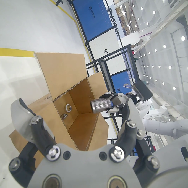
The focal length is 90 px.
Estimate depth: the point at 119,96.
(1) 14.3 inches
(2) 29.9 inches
(1)
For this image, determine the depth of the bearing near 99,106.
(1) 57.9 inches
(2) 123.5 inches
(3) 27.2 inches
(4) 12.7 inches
(4)
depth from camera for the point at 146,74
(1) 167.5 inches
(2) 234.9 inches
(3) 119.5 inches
(2)
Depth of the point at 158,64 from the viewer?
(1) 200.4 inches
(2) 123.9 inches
(1)
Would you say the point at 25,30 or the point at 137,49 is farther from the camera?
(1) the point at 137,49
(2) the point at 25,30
(1)
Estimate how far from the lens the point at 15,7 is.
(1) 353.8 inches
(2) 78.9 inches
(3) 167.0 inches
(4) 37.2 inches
(4)
